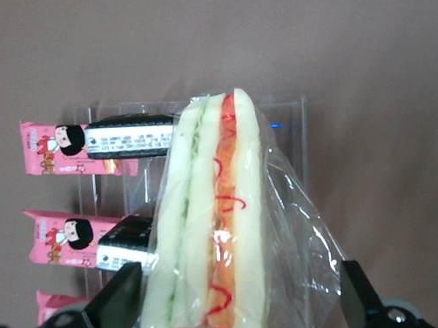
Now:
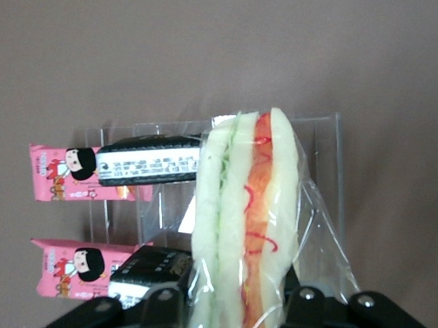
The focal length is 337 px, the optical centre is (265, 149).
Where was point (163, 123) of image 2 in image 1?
[148, 102]
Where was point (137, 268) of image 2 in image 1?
[123, 234]
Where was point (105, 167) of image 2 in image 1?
[93, 142]
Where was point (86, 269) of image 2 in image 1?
[76, 238]
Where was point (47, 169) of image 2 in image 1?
[37, 144]
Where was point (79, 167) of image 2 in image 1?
[68, 143]
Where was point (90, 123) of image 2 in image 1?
[78, 102]
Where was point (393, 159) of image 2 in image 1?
[363, 140]
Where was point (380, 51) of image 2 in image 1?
[354, 39]
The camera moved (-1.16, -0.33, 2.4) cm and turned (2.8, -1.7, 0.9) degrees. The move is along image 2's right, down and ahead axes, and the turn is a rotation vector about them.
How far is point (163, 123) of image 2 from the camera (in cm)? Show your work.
Match in image 1: (148, 102)
Lens distortion: small
Without the rotation = (148, 102) rotated by (-2.8, 1.7, -0.9) degrees = (159, 121)
Parallax in x = 159 - 163 = -4 px, too small to triangulate
Depth: about 36.1 cm
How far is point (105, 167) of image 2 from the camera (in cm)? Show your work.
Match in image 1: (93, 142)
Lens distortion: small
Without the rotation = (93, 142) rotated by (-2.8, 1.7, -0.9) degrees = (105, 161)
Parallax in y = 161 - 167 = -6 px, too small to triangulate
Depth: about 21.9 cm
